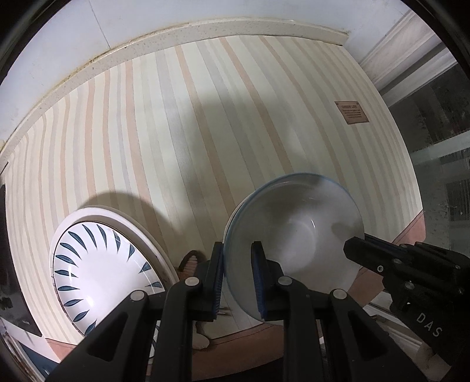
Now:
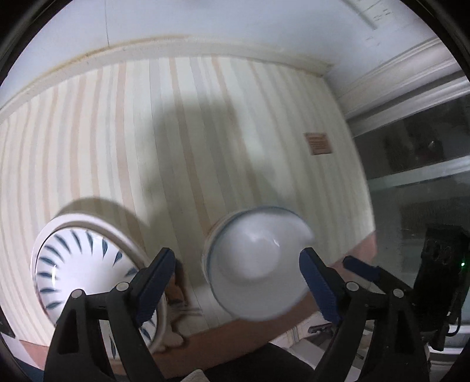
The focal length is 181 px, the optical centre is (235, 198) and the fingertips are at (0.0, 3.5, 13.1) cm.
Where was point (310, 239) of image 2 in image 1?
[356, 219]
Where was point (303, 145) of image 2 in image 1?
[336, 113]
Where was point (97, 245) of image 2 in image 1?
[111, 240]
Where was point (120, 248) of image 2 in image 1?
[131, 242]
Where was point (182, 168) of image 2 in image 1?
[201, 152]
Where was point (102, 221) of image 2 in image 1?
[117, 214]
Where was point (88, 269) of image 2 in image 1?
[104, 264]
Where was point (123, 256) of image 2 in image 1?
[136, 250]
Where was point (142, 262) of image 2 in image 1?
[155, 256]
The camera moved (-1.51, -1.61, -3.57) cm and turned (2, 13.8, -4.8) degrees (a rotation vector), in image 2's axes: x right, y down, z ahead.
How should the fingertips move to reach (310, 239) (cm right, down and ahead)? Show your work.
Same point in image 1: (356, 219)
Lens distortion: too large to triangulate
Depth ≈ 17.0 cm
Right of the camera ≈ 7.6 cm
Down from the camera ≈ 4.2 cm
Offset = (right, down, depth) - fingertips = (7.6, 4.2, 17.0) - (0.0, 3.5, 13.1) = (7.6, 0.7, 3.9) cm
Would the fingertips close on that exact spot? no
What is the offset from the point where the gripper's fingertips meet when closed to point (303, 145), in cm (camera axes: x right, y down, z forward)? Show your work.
Same point in image 1: (336, 113)
Lens distortion: too large to triangulate
Depth ≈ 31.2 cm
Right of the camera ≈ 12.8 cm
Down from the camera ≈ -10.1 cm
Offset = (right, down, depth) - fingertips = (12.8, -10.1, 31.2) - (0.0, 3.5, 13.1) = (12.8, -13.6, 18.1) cm
Would the fingertips close on that exact spot? no
